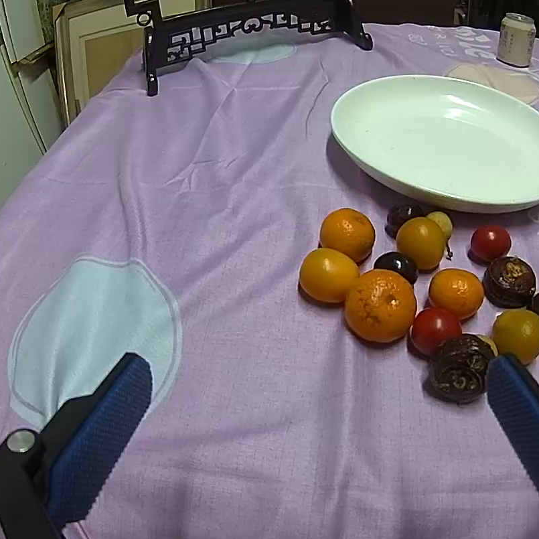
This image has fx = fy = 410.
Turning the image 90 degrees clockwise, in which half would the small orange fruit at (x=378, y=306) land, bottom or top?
Bottom

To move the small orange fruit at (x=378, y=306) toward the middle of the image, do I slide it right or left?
Left

